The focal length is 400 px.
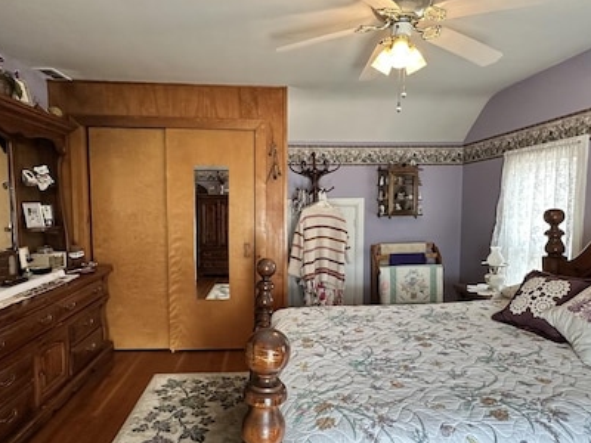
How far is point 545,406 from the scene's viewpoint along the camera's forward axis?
53.6 inches

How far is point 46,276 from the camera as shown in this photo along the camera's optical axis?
2817mm

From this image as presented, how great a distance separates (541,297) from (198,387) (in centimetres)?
239

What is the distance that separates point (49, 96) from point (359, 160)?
123 inches

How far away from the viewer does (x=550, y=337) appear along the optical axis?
6.78 ft

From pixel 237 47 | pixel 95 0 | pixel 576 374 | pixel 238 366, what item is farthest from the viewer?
pixel 238 366

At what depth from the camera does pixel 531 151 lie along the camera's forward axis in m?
3.24

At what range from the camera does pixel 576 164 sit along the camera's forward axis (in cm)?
275

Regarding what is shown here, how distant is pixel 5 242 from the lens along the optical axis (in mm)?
2684

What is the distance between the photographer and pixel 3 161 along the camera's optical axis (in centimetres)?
269

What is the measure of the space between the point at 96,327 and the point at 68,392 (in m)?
0.61

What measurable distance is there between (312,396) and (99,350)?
8.16ft

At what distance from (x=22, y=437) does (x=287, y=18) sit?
9.16ft

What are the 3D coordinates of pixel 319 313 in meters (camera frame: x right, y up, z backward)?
(0.16, -0.61, -2.58)

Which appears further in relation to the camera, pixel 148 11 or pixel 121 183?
pixel 121 183

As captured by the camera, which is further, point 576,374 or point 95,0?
point 95,0

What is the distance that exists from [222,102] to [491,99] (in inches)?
103

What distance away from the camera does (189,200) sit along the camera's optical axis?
364 centimetres

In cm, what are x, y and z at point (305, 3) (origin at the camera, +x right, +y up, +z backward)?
(5, 113, -211)

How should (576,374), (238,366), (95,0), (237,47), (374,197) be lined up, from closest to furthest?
(576,374) → (95,0) → (237,47) → (238,366) → (374,197)

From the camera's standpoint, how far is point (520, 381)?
62.1 inches

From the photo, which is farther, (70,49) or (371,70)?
(70,49)

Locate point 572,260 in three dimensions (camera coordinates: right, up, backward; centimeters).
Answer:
(187, -27, -265)
